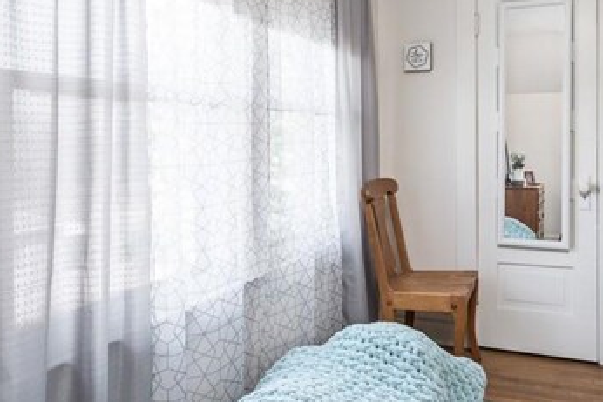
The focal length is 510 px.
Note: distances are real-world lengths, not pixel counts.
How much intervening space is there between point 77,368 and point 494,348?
7.55 feet

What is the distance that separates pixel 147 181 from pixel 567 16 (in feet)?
7.58

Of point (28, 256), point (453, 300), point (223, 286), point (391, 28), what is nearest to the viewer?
point (28, 256)

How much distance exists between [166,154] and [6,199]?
50 cm

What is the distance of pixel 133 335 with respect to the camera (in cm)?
149

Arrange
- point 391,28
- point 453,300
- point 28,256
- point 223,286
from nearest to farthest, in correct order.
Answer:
point 28,256 < point 223,286 < point 453,300 < point 391,28

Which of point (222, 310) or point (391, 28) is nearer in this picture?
point (222, 310)

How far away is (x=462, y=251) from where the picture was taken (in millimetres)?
2949

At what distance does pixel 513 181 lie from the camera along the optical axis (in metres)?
2.77

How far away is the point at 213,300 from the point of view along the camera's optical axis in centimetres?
182

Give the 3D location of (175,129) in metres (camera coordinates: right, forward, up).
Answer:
(-0.37, 1.63, 0.22)

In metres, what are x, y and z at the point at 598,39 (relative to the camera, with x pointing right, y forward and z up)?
(1.59, 2.43, 0.86)

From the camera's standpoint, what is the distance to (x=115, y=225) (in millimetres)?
1429

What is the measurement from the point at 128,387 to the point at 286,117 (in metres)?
1.12

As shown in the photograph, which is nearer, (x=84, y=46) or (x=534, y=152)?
(x=84, y=46)

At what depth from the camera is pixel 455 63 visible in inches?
112

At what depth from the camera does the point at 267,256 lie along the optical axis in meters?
2.08

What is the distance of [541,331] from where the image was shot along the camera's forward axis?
2.78 meters

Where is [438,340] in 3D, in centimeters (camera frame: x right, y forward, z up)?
(83, 306, -83)

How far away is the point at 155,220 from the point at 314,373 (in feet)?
2.30

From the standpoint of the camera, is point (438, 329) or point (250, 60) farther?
point (438, 329)

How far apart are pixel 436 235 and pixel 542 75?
1127 mm

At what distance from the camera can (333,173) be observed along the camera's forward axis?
2482 mm
